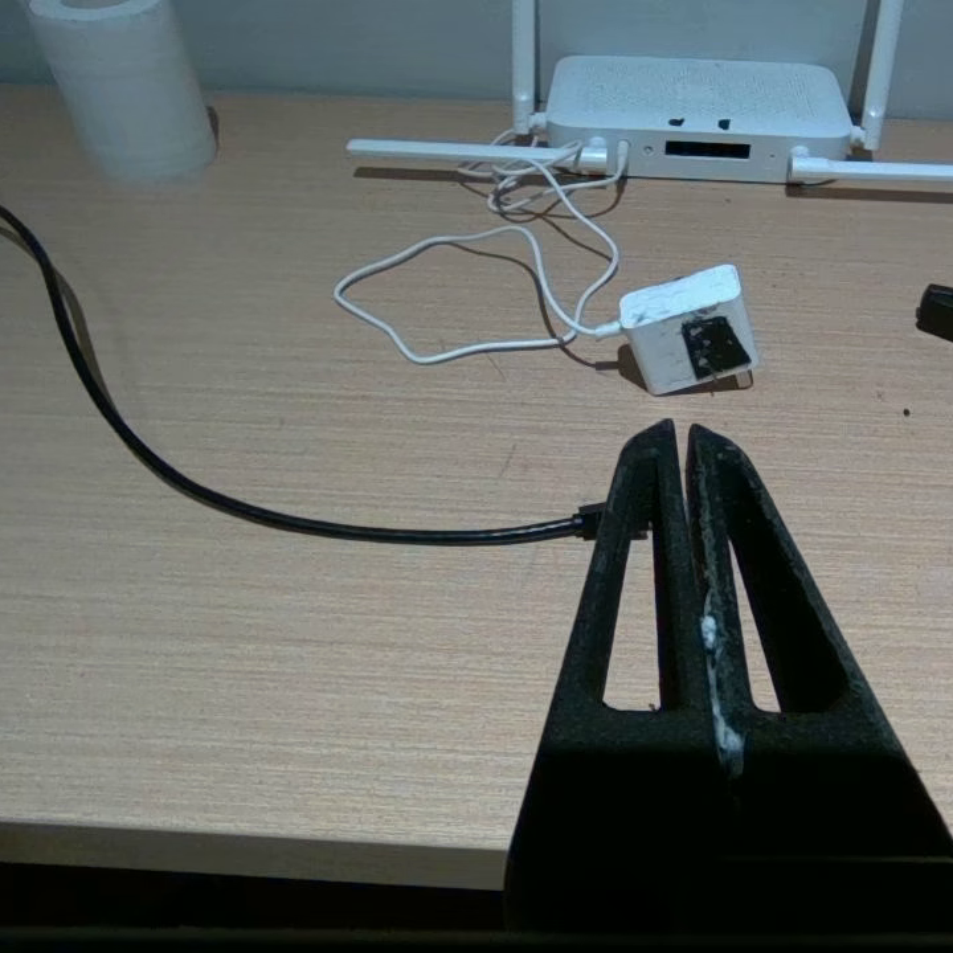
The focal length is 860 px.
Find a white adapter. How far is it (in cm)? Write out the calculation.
Pixel: (686, 326)
Edges: (631, 346), (747, 314)
Size in pixels = √((747 - 631)² + (346 - 314)²) = 120 px
Real size ≈ 5.9 cm
Distance = focal length × real size / size in pixels = 860 × 5.9 / 120 = 42.3 cm
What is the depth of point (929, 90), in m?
0.66
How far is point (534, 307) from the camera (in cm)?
50.2
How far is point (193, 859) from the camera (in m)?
0.30
